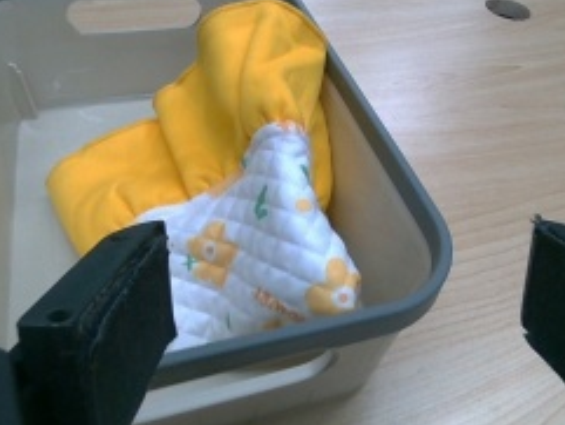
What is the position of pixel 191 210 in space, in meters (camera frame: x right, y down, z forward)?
(-0.045, -0.001, 0.253)

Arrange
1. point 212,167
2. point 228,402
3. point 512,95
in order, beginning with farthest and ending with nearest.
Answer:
1. point 512,95
2. point 212,167
3. point 228,402

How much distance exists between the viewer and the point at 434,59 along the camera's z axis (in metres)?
0.454

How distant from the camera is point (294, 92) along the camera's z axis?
0.241 metres

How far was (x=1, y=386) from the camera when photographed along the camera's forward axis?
60 mm

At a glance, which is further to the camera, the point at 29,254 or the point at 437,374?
the point at 29,254

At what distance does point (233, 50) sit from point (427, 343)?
177mm

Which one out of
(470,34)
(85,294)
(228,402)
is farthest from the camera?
(470,34)

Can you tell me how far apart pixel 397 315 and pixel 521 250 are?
18.0cm

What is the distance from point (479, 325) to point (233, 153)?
160 mm

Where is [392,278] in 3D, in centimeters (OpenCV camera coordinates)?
(4.9, 2.9, 22.5)

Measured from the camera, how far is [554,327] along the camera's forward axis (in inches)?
3.48

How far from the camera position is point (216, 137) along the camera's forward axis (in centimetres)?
26.4

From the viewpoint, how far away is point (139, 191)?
0.264 meters

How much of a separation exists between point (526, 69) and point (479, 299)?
0.895 feet

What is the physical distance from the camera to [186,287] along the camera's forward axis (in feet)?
0.789

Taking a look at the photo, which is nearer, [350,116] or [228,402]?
[228,402]

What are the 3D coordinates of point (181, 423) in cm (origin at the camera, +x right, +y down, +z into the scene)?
(-3.8, 8.1, 19.3)

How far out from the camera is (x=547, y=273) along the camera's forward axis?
3.54 inches

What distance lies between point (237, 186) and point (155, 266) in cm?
15.4

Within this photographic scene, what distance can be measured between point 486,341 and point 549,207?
0.125 m

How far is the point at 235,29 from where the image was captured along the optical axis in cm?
25.1

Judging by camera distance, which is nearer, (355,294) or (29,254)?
(355,294)
